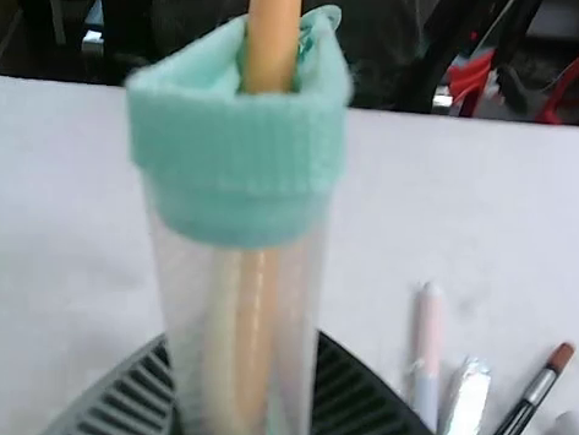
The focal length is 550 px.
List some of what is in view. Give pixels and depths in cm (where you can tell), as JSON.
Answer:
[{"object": "pale pen", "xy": [429, 337], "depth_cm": 32.5}, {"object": "clear pouch", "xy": [236, 288]}, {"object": "brown brush", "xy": [526, 403], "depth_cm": 30.0}]

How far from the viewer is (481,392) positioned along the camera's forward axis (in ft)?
0.999

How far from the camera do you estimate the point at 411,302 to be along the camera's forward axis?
1.132 feet

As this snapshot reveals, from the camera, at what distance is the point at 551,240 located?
0.406 m

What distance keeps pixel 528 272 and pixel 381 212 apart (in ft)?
0.341

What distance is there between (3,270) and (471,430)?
0.886ft

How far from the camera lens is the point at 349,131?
44.9 cm

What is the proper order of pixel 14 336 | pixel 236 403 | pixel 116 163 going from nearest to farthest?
pixel 236 403 < pixel 14 336 < pixel 116 163

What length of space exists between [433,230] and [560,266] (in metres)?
0.087

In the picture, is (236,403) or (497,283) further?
(497,283)

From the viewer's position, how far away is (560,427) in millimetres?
297

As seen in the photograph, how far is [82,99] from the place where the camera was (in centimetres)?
43.4

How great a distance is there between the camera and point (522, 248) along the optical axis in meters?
0.396

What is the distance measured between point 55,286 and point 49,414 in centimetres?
7.7

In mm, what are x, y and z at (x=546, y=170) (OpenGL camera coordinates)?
(210, 38, -465)

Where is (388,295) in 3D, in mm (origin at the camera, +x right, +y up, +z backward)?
(61, -48, -345)

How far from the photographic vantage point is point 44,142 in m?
0.394
